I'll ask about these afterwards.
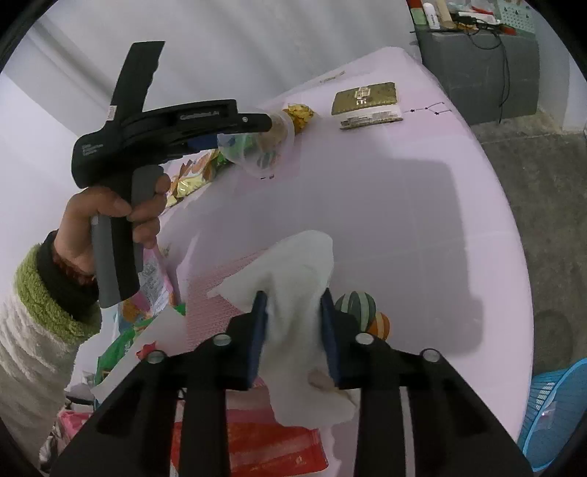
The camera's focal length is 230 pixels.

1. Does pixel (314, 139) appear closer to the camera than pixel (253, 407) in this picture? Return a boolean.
false
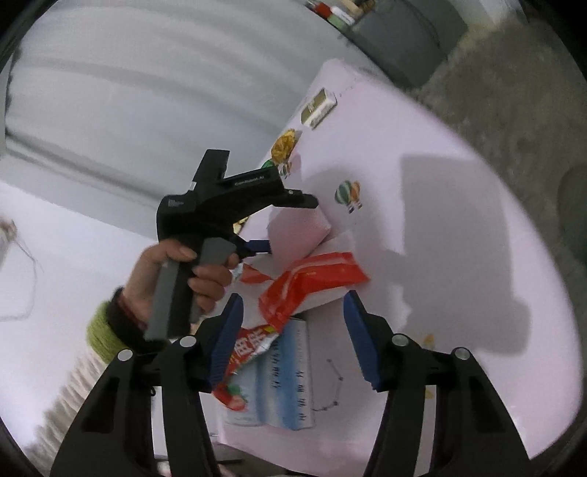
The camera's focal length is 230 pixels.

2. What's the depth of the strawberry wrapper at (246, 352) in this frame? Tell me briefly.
Approximately 0.224 meters.
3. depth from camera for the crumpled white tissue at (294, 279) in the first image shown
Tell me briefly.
Estimated at 0.117 meters.
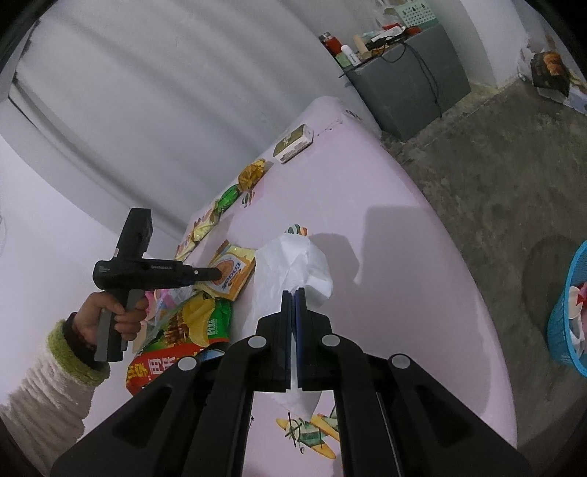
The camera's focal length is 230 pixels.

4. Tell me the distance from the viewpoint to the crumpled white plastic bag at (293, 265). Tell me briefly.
Depth: 0.141 meters.
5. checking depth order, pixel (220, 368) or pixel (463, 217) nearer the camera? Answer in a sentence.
It's pixel (220, 368).
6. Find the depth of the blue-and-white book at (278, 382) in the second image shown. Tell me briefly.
Looks like 0.209 meters.
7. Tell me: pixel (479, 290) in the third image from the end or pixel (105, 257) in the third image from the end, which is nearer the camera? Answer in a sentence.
Pixel (479, 290) in the third image from the end is closest.
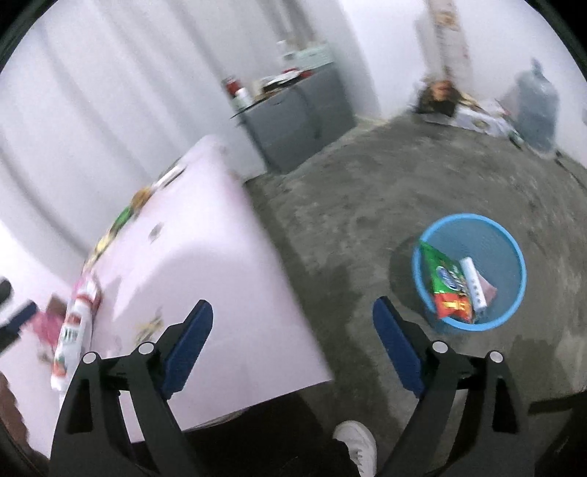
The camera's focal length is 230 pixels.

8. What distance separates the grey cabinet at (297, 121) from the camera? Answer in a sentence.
It's roughly 1.006 meters from the lens.
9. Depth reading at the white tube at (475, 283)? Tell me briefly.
Roughly 0.356 meters.
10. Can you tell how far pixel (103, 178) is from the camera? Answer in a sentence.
The depth is 0.848 meters.
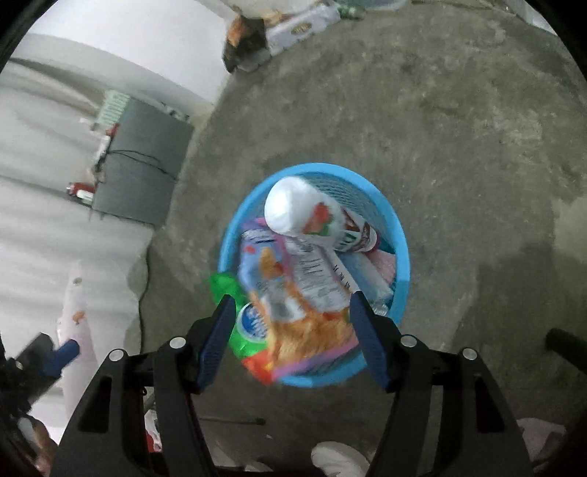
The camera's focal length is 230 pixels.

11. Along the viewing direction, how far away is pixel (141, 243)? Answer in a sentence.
The camera is 1.048 meters from pixel (141, 243).
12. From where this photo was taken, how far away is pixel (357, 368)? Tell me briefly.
Somewhere near 0.170 meters.
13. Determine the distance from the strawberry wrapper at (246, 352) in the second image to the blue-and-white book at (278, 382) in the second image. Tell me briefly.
Looks like 0.049 meters.
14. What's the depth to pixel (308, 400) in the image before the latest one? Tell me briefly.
Close to 0.492 meters.
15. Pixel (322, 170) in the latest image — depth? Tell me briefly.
Maybe 0.223 meters.
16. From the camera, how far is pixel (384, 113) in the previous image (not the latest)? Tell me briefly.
1.090 meters or so.
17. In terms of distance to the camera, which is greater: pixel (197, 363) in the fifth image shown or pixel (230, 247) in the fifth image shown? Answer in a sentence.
It would be pixel (230, 247) in the fifth image shown.
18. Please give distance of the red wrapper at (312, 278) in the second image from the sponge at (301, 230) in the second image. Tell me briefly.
Roughly 0.085 meters in a straight line.
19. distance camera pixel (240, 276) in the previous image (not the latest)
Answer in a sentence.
Its depth is about 0.198 meters.
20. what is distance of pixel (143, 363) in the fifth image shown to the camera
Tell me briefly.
Somewhere near 0.064 meters.
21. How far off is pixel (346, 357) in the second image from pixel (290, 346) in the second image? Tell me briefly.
Around 0.065 meters.
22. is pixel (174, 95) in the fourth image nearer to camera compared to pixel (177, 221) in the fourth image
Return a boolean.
false
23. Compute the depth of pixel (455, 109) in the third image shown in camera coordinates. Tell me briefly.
Roughly 0.725 meters from the viewpoint.
